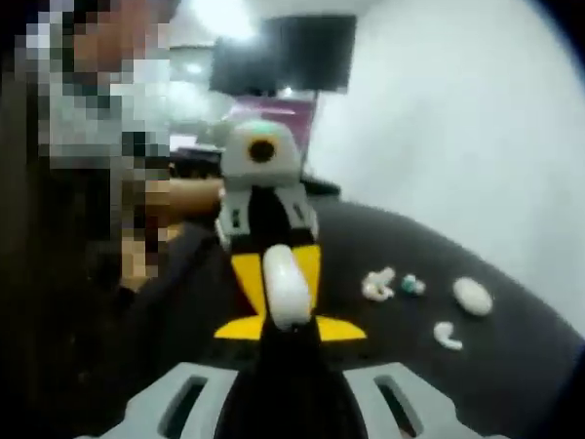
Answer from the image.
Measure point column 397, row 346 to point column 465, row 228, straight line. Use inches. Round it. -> Roughly 23 in.
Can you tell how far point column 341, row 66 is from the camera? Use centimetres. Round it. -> Roughly 53 cm.
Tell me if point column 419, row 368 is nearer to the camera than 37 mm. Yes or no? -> No.
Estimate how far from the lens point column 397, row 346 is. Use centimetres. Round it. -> Roughly 11 cm.
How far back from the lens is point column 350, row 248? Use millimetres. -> Roughly 289 mm.
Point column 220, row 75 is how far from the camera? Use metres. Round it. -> Roughly 0.74 m.
